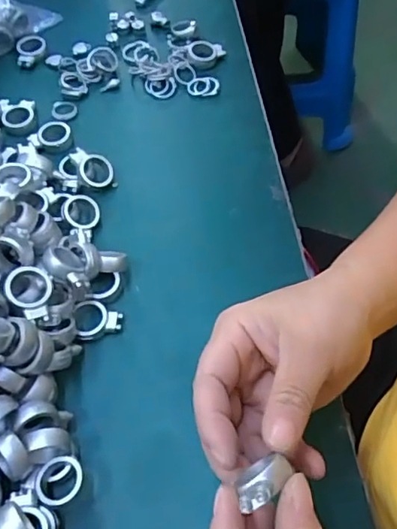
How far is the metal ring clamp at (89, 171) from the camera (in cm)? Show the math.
Opposite edges: (69, 154), (112, 185)
True size ≈ 4.0 cm
Apparent size = √((112 − 69)² + (185 − 154)²) = 53 px
Focal length ≈ 540 px
Depth = focal length × true size ÷ apparent size = 540 × 4.0 ÷ 53 = 40.8 cm
